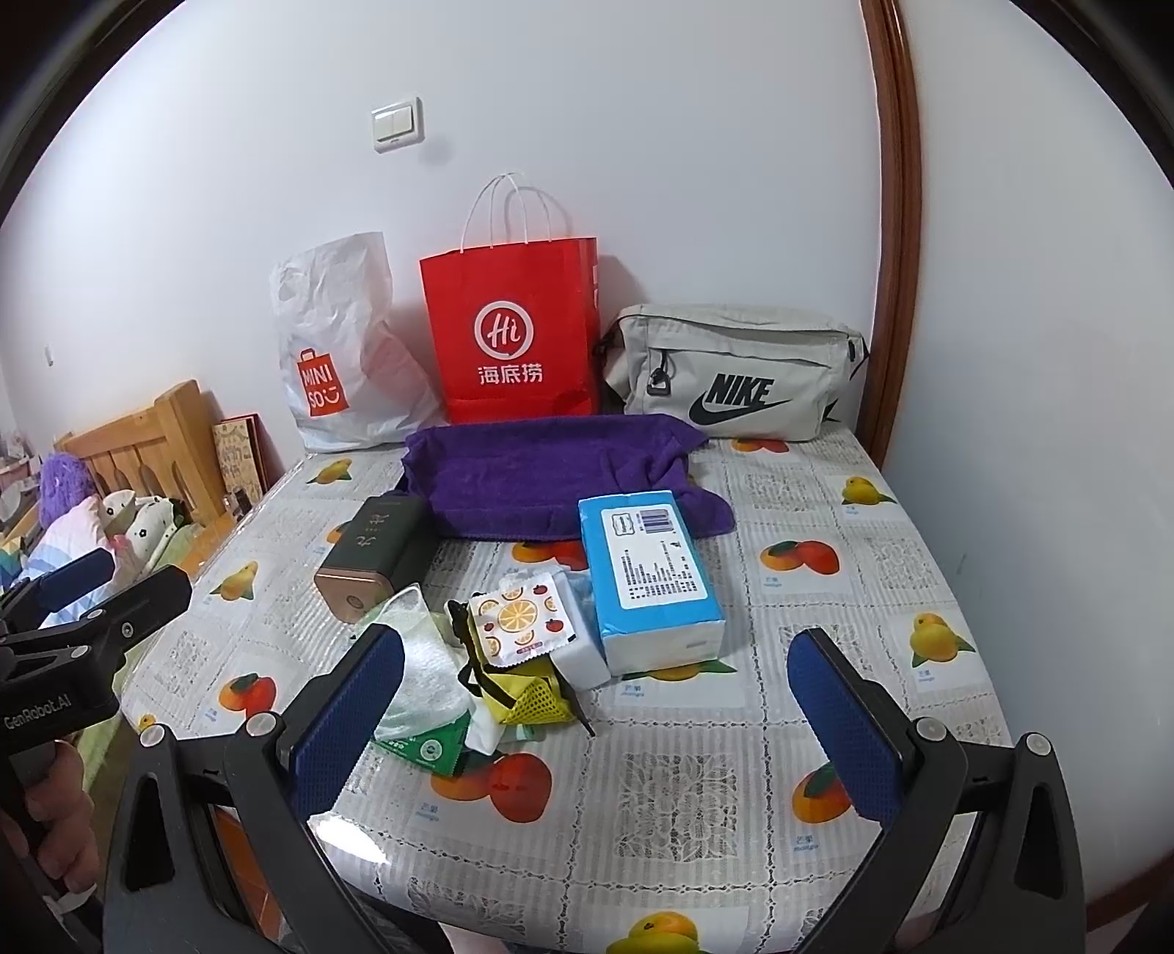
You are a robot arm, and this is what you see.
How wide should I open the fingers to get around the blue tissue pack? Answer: ~8.5cm
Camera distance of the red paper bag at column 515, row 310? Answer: ~56.7cm
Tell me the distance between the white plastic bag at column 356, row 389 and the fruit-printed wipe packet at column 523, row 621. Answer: ~45.3cm
